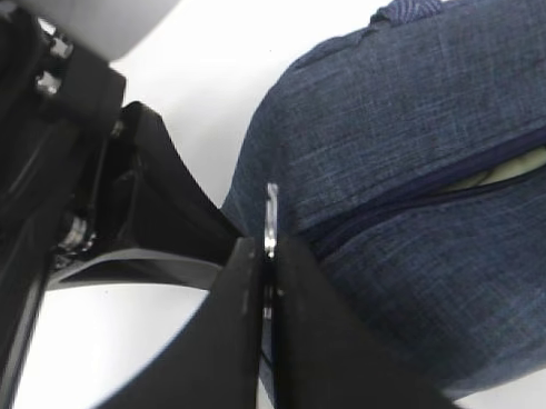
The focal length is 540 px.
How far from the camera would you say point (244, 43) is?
42.6 cm

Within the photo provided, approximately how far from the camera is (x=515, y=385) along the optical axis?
315 millimetres

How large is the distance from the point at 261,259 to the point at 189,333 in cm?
2.7

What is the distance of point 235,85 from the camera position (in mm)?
403

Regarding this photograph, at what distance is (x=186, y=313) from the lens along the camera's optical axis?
31.5 cm

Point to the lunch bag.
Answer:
[449, 196]

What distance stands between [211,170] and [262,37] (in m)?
0.14

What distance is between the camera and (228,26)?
1.423 feet

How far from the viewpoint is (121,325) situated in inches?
12.14

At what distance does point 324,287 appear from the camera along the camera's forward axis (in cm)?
9.6

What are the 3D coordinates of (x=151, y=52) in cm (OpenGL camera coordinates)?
(-9.3, 11.6, -41.1)

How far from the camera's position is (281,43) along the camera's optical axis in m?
0.43

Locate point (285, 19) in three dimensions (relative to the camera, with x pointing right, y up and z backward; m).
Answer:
(0.010, 0.154, -0.444)

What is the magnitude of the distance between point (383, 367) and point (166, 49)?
38.0 cm

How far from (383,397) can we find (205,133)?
1.069ft

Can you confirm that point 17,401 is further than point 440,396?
Yes

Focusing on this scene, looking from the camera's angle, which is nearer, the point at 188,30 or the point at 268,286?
the point at 268,286
